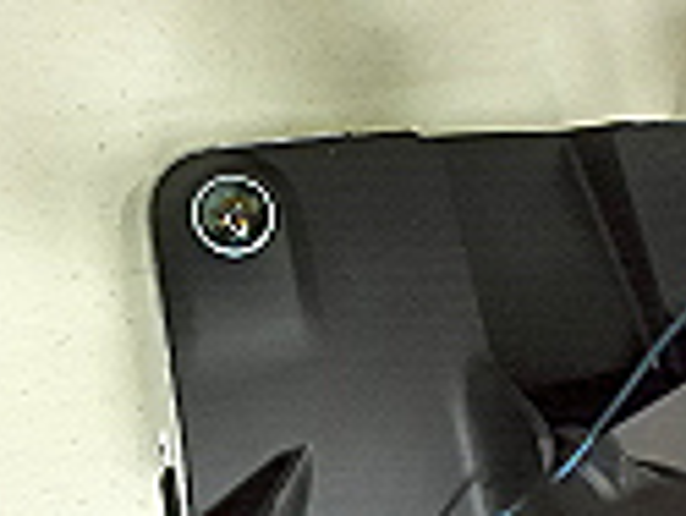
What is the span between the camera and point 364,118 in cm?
71.1

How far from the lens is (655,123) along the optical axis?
490mm

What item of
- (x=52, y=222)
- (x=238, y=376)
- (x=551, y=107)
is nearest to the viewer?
(x=238, y=376)

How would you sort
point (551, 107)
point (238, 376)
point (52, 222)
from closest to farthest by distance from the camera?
point (238, 376)
point (52, 222)
point (551, 107)

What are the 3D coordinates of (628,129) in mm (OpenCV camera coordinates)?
(287, -130, 479)

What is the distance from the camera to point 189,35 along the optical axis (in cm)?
65.4

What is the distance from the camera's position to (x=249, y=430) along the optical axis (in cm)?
33.6

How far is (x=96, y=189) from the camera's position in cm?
60.9

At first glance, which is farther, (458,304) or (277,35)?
(277,35)

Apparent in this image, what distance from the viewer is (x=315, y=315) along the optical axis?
1.178ft

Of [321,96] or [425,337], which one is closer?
[425,337]

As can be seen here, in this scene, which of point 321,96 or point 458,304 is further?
point 321,96

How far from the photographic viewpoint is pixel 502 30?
788 mm

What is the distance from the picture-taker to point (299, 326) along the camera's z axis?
14.00 inches

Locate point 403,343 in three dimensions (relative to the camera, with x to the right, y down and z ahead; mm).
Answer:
(45, 63, 365)

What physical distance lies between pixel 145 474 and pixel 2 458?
0.467 feet

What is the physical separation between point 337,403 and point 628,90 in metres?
0.83

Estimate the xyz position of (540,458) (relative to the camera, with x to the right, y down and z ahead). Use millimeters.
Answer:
(130, 132, 317)

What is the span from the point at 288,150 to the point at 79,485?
45.2 centimetres

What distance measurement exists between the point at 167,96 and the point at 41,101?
0.14 m

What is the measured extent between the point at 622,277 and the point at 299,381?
33.4 cm

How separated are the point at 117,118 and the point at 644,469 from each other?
0.64m

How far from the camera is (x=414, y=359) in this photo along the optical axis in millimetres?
363
